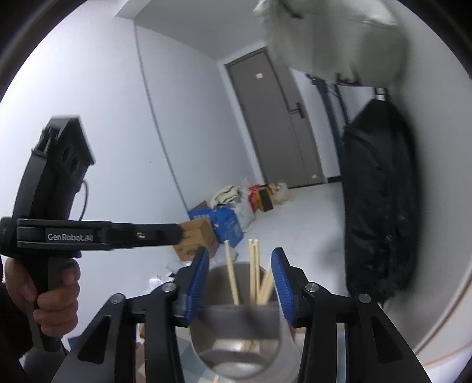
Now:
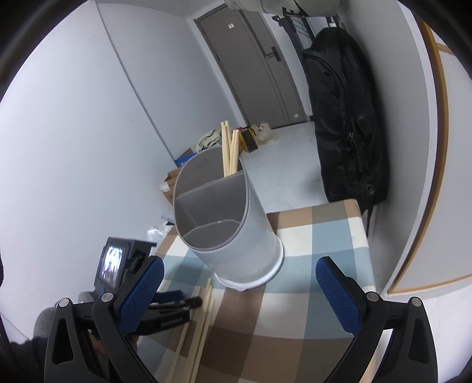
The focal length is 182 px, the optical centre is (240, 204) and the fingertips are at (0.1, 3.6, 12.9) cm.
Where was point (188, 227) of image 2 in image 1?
[204, 340]
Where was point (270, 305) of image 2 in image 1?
out of view
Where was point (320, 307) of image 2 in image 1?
out of view
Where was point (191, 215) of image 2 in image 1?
[209, 328]
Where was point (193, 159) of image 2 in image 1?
[217, 268]
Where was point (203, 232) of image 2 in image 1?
[224, 356]
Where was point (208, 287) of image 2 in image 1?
[215, 380]
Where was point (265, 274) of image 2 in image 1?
out of view
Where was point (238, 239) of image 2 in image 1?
[264, 376]
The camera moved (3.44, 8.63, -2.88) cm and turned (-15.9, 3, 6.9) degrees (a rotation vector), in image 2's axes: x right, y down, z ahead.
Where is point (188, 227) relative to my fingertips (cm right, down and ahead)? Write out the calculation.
In image 1: (204, 340)
Lens distortion: too large to triangulate
Depth ≈ 24.2 cm
Right of the camera ≈ -7.2 cm
Down from the camera ≈ 3.1 cm
Offset = (right, down, depth) - fingertips = (-7.2, 3.1, 24.2) - (0.1, 3.6, 12.9) = (-7.3, -0.5, 11.3) cm
Between the fingers? no
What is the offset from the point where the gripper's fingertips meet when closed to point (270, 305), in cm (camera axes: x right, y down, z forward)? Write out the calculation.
In image 1: out of view, so can't triangulate
Depth ≈ 21.1 cm
Right of the camera ≈ 3.9 cm
Down from the camera ≈ 13.2 cm
Offset = (right, down, depth) - fingertips = (3.9, 13.2, 21.1) - (0.1, 3.6, 12.9) = (3.8, 9.6, 8.2) cm
Between the fingers? no
